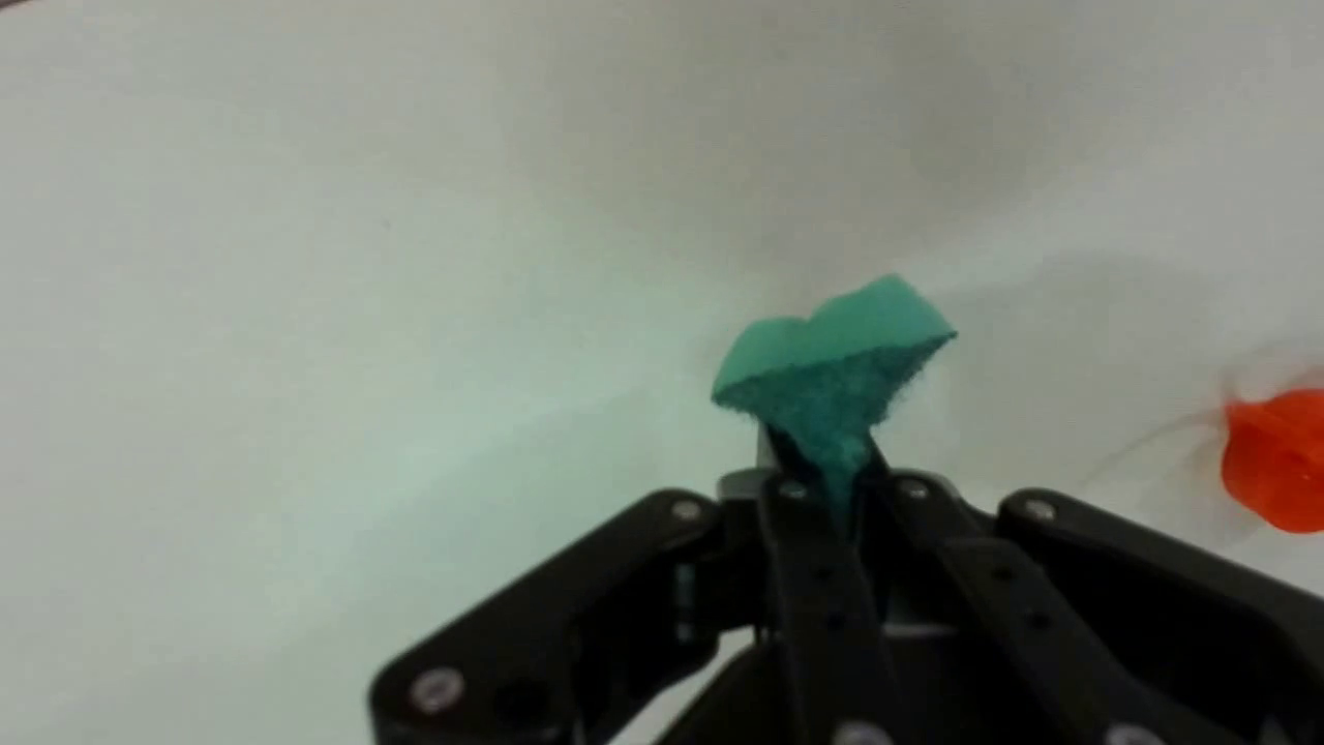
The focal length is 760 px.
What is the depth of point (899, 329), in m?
0.147
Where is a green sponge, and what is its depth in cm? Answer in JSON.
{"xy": [815, 374], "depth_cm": 14.4}
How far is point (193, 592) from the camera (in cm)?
22.1
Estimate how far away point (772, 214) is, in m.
0.191
